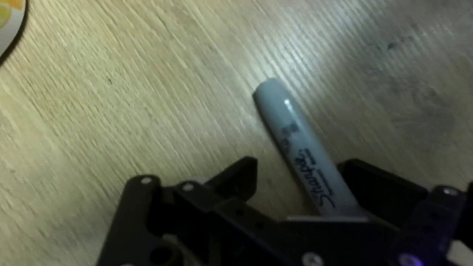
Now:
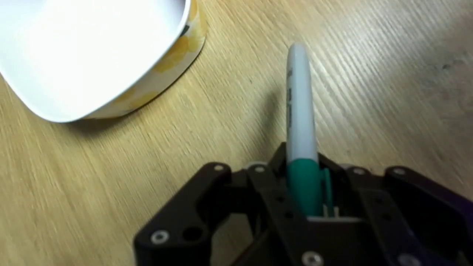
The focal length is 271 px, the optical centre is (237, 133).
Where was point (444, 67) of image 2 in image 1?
[389, 47]
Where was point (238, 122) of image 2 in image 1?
[94, 149]
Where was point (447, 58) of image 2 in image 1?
[393, 35]
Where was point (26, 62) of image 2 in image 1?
out of view
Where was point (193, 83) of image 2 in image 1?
[11, 89]
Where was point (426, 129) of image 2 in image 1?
[375, 139]
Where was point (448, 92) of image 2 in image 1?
[399, 83]
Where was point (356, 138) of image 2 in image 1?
[279, 160]
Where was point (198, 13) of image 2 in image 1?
out of view
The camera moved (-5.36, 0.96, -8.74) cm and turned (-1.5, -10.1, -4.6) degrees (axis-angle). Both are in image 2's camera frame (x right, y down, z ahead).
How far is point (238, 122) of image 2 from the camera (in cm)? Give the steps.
Match in image 1: (94, 149)
Lens distortion: small
Corrected for the turn = (94, 149) rotated by (1.5, 10.1, 4.6) degrees = (150, 132)
Disparity in x = 150 - 238 = -88 px
Pixels from centre = 150 - 237 = -87 px
Depth = (focal length × move right - pixels from centre × move ahead) / disparity = (271 × (-5.36) - (-87) × (-8.74)) / (-88) = (-1452.56 - 760.38) / (-88) = -2212.94 / (-88) = 25.1 cm
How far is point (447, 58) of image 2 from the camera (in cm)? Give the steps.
Match in image 1: (393, 35)
Lens distortion: small
Corrected for the turn = (393, 35) rotated by (1.5, 10.1, 4.6) degrees = (476, 30)
Disparity in x = 476 - 447 = 29 px
Pixels from centre = 476 - 237 = 239 px
Depth = (focal length × move right - pixels from centre × move ahead) / disparity = (271 × (-5.36) - 239 × (-8.74)) / 29 = (-1452.56 - (-2088.86)) / 29 = 636.3 / 29 = 21.9 cm
